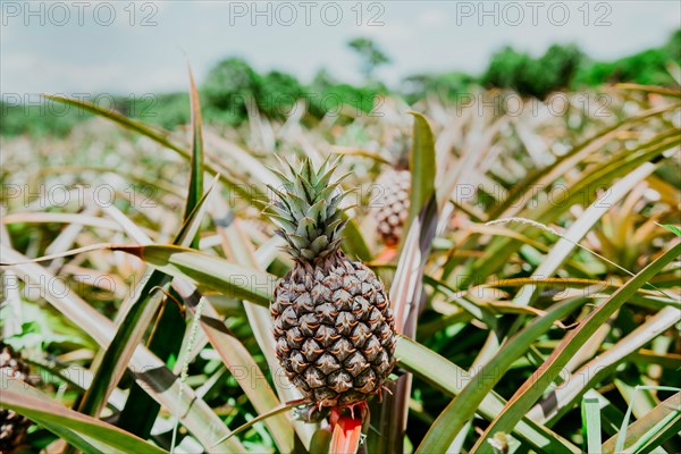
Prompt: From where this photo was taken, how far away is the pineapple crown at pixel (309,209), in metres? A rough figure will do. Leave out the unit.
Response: 0.74

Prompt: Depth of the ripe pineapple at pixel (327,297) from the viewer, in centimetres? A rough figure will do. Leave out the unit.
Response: 73

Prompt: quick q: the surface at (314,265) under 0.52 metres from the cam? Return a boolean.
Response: false

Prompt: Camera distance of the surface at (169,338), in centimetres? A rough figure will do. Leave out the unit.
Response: 95

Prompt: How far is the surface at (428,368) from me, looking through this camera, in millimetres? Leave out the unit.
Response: 820

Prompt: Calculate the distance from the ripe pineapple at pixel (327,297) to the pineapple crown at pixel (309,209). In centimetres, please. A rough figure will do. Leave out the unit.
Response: 10

